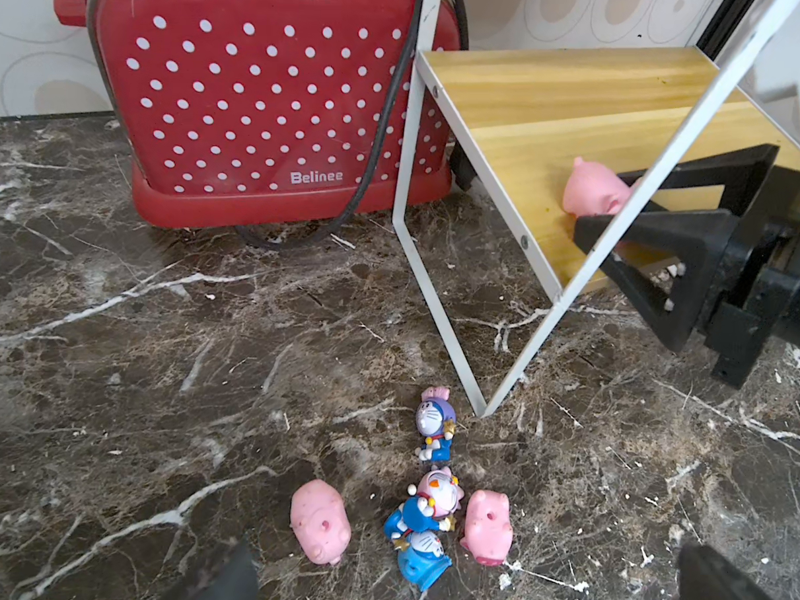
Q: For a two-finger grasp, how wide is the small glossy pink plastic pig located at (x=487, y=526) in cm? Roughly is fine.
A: 3 centimeters
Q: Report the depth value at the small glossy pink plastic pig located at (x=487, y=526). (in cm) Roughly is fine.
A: 29 centimeters
